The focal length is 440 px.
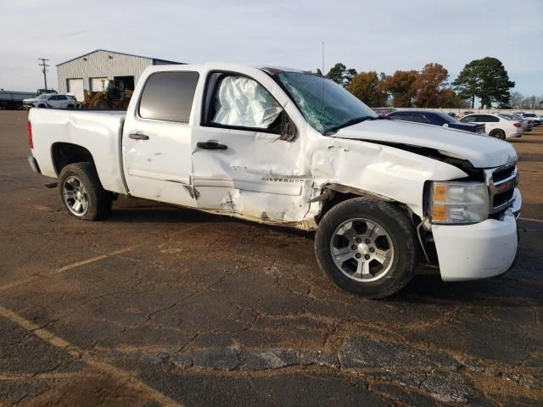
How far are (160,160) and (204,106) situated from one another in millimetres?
801

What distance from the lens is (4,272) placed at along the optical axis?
421 centimetres

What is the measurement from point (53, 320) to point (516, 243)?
3624 mm

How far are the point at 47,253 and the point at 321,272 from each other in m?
2.95

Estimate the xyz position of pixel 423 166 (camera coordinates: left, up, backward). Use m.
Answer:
(-1.17, 0.28, -3.37)

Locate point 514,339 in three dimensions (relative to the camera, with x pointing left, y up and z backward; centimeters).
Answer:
(-176, -99, -318)

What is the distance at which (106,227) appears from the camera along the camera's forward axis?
572 centimetres

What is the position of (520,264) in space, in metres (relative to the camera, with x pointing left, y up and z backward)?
(-2.64, -0.64, -4.65)

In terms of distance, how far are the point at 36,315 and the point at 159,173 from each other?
201cm

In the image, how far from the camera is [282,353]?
2961 mm

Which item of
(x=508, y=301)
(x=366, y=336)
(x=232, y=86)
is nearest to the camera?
(x=366, y=336)

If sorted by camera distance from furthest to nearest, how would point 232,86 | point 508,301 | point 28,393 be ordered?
point 232,86 > point 508,301 > point 28,393

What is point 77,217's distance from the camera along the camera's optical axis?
6027 millimetres

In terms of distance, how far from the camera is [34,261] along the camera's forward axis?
4.51 metres

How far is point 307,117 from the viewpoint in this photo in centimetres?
403

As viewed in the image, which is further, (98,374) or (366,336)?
(366,336)

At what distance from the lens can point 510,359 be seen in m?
2.94

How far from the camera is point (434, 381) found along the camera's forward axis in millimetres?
2689

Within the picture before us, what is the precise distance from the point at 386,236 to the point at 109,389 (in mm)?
2304

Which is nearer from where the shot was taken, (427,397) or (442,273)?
(427,397)

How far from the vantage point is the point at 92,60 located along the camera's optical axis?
49781 mm

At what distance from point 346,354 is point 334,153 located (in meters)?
1.66

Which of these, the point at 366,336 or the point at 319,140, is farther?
the point at 319,140
